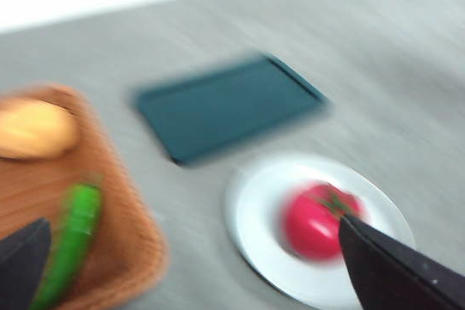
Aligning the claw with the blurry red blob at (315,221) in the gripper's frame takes 4.3 in right and 5.2 in down.
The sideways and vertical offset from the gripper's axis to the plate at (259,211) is 2.7 in right and 6.5 in down.
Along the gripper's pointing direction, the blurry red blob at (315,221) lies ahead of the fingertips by 8.1 in.
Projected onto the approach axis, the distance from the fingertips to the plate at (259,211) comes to 10.8 in.
